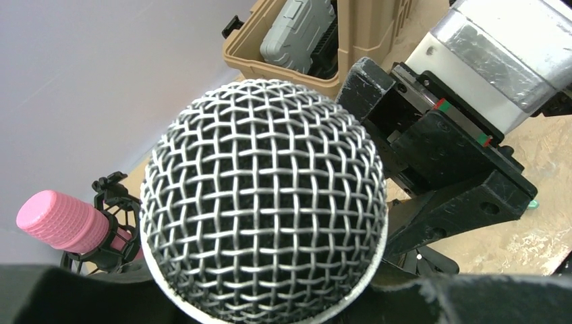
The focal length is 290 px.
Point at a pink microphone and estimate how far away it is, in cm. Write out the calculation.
Position in the image: (60, 219)
Edge pixels: (51, 245), (75, 198)
Apparent span = √((75 - 51)² + (245 - 198)²) = 53 px
True span ≈ 4.3 cm
Depth = focal length × true span / apparent span = 290 × 4.3 / 53 = 23.5 cm
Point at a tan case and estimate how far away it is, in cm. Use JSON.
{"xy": [370, 18], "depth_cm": 29.2}
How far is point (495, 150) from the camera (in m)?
0.14
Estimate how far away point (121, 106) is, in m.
0.62
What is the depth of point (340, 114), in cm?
6.9
